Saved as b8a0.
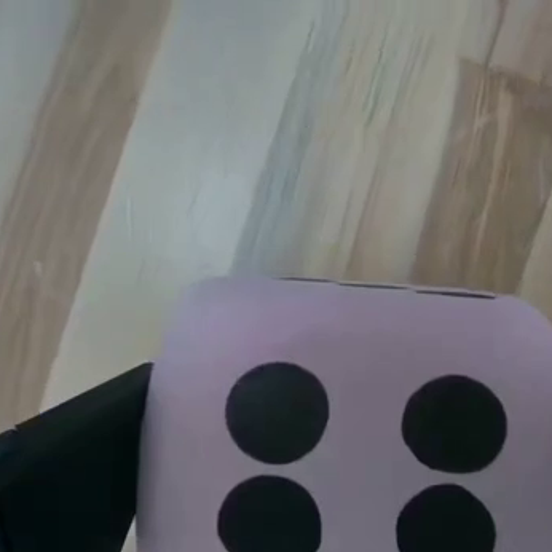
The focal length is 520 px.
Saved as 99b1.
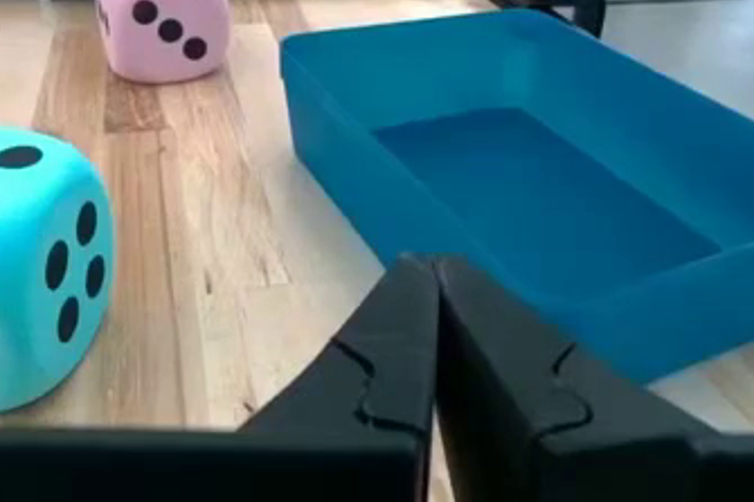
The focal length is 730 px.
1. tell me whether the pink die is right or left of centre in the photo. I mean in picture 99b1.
left
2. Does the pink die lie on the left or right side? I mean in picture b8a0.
right
